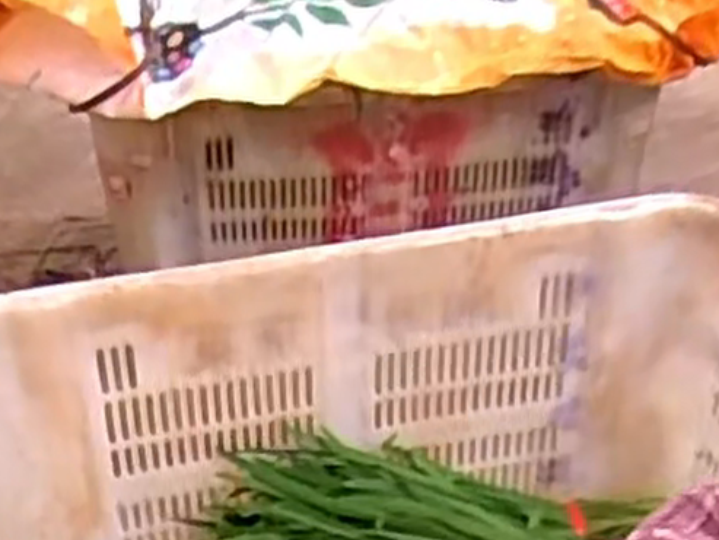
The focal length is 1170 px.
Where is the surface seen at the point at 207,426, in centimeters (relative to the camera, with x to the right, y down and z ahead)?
(-12.4, 12.8, 94.0)

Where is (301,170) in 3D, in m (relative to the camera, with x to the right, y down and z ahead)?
(-0.062, -0.104, 1.239)

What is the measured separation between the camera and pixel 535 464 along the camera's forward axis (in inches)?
41.38

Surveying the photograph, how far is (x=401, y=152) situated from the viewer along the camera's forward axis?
1.23 m

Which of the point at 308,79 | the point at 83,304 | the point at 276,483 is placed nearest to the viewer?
the point at 83,304

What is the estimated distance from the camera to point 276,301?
890 millimetres

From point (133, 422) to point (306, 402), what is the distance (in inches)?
5.65

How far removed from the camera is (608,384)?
102.4 centimetres

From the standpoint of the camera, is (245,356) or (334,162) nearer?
(245,356)

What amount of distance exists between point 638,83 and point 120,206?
55.4cm

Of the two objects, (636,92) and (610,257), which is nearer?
(610,257)

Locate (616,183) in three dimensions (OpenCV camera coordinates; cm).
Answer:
(28.3, -9.4, 132.8)

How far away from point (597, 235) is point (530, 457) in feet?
0.73

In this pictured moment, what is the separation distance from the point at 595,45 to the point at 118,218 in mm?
523

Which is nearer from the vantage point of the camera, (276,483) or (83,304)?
(83,304)

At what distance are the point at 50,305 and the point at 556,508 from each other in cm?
48.3

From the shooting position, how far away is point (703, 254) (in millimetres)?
956

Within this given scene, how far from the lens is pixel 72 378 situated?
2.885ft

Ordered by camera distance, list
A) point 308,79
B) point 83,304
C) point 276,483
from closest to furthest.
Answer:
1. point 83,304
2. point 276,483
3. point 308,79

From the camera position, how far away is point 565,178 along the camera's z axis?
4.304 feet

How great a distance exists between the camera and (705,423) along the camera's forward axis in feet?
3.44

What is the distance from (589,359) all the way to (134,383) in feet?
1.27

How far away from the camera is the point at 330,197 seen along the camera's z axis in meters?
1.26
